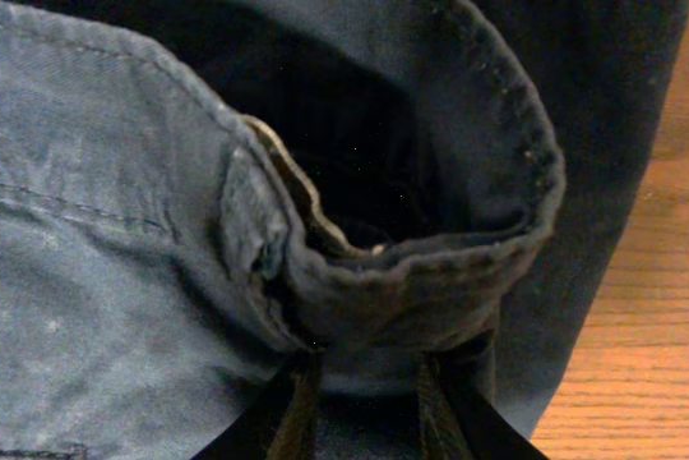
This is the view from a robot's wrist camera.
Operator: Please give the three-axis offset from the jaws to the garment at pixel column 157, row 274.
Robot: 5.5 centimeters left, 1.5 centimeters up and 2.2 centimeters forward
